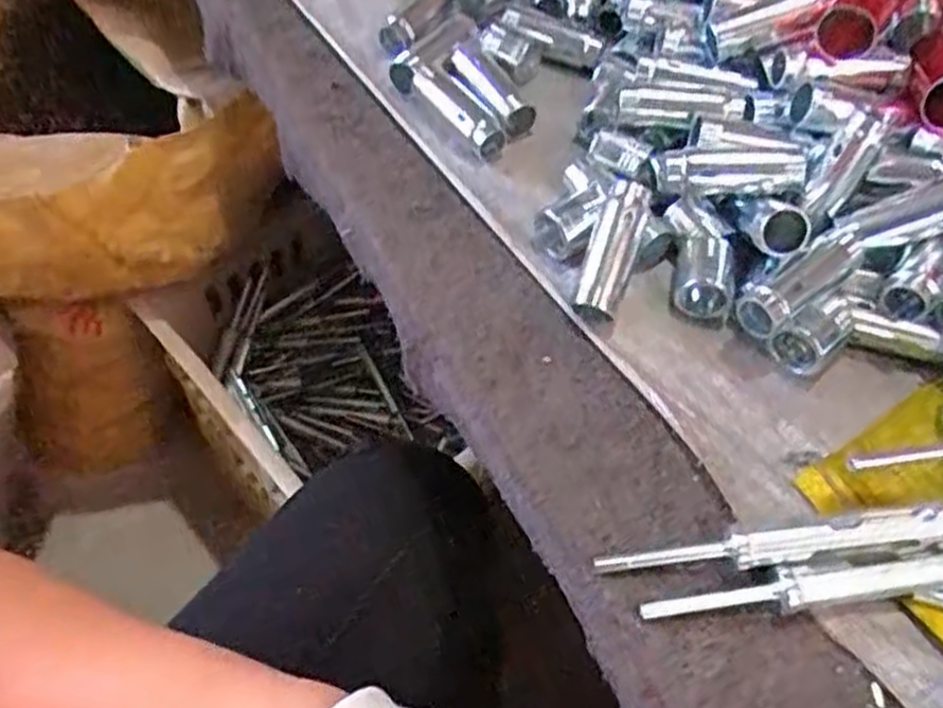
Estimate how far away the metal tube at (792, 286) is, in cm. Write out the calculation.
Edge pixels: (740, 326), (855, 236)
Real size: about 7.2 cm
Size in the image = sqrt((855 - 740)^2 + (326 - 236)^2) = 146 px
Focal length: about 800 px
Distance = focal length * real size / size in the image = 800 * 7.2 / 146 = 39.5 cm
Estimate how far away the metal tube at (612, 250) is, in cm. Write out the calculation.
Edge pixels: (633, 181), (591, 315)
Real size: about 7.1 cm
Size in the image = sqrt((633 - 591)^2 + (315 - 181)^2) = 140 px
Distance = focal length * real size / size in the image = 800 * 7.1 / 140 = 40.6 cm
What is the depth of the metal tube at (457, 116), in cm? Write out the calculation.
Edge pixels: (417, 67), (500, 153)
Real size: about 7.1 cm
Size in the image = sqrt((500 - 417)^2 + (153 - 67)^2) = 120 px
Distance = focal length * real size / size in the image = 800 * 7.1 / 120 = 47.3 cm
